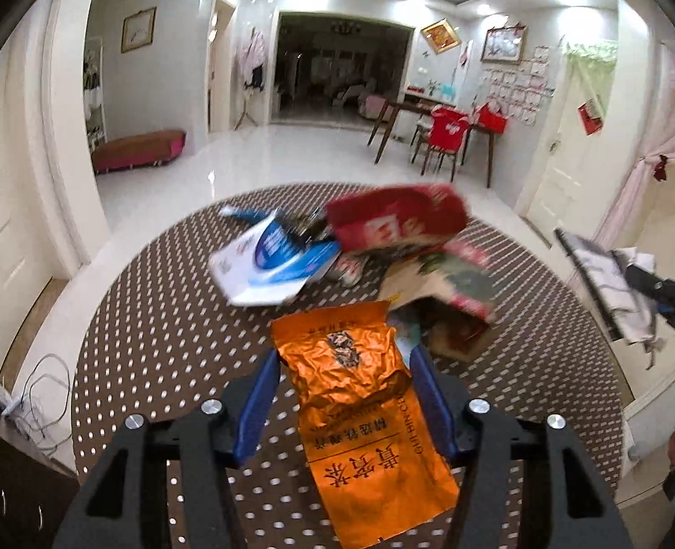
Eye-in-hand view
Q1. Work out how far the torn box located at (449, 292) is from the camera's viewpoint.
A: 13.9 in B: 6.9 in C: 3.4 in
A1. B

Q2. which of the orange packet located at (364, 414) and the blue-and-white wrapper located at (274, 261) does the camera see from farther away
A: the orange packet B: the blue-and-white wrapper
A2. B

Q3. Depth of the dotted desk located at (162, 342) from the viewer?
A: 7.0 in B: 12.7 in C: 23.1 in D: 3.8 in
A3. A

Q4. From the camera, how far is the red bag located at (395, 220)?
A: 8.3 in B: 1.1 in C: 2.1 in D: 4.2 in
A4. A

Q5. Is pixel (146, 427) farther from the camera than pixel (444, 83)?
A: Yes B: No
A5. B

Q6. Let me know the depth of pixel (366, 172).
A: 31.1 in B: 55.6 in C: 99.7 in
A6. C

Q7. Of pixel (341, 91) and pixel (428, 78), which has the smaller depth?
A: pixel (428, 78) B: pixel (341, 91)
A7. A

